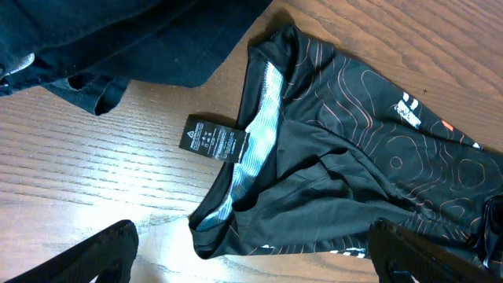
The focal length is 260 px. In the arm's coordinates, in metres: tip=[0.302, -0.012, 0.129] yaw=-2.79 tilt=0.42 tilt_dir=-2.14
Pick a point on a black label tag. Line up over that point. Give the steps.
Black label tag: at (217, 141)
Spot straight below the gripper: (200, 150)
Gap right in the image ≈ 0.014 m
Gap up in the image ≈ 0.007 m
Image right, in the arm's axes = (cos(yaw), sin(yaw)) = (cos(-2.79), sin(-2.79)) = (-0.939, -0.344)
Image up, in the arm's axes = (-sin(yaw), cos(yaw)) = (0.344, -0.939)
Move = gap right × image right + gap up × image up = 0.014 × (-0.939, -0.344) + 0.007 × (0.344, -0.939) = (-0.011, -0.011) m
Goal = tip + move = (0.302, -0.012) + (-0.011, -0.011) = (0.291, -0.023) m
Distance to move = √((-0.011)² + (-0.011)²) = 0.016 m
Lined up before moving (within 0.02 m)? 0.016 < 0.02, so yes
